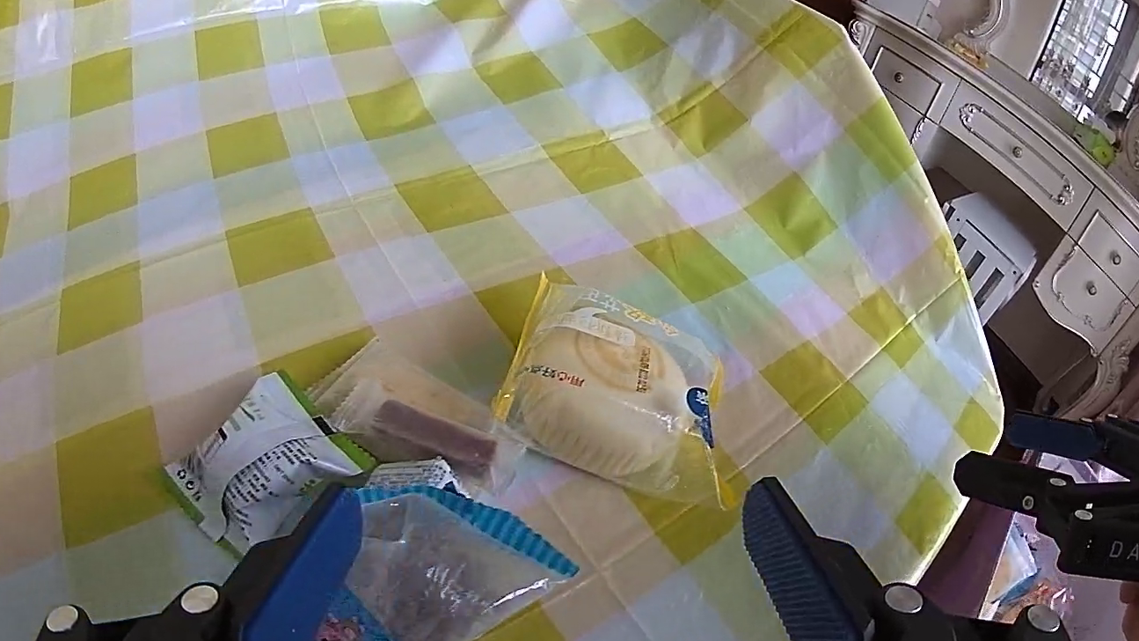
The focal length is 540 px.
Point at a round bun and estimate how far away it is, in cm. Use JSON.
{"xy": [612, 393], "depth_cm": 19.1}
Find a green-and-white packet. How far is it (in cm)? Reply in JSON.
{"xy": [260, 464], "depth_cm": 16.3}
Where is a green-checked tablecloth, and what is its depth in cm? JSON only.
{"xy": [464, 128], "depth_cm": 37.8}
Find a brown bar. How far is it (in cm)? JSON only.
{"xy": [427, 427], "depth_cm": 18.6}
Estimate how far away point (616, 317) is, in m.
0.21
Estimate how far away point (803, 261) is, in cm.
36.7
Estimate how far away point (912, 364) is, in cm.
32.1
